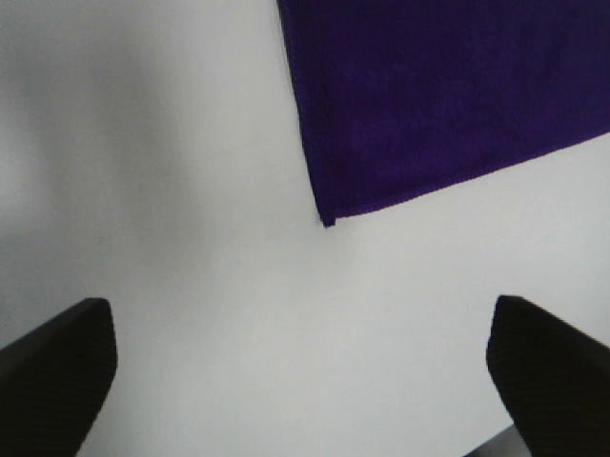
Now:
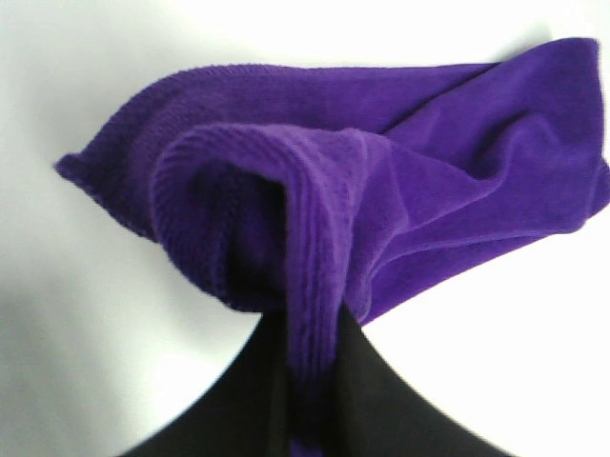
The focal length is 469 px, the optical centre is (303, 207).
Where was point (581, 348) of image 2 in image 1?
out of view
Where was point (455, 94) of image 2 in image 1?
out of view
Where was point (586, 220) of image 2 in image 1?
out of view
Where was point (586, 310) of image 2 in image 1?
out of view
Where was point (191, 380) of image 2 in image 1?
out of view
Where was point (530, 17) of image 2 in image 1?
out of view
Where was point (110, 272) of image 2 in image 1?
out of view
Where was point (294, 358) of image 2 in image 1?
on the gripper
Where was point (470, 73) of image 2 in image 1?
out of view
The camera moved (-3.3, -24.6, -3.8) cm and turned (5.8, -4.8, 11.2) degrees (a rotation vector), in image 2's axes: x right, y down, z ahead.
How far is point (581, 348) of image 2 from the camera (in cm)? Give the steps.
In image 1: out of view, so can't triangulate
Depth ≈ 29.4 cm
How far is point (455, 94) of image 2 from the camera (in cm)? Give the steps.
In image 1: out of view, so can't triangulate
Depth ≈ 24.6 cm
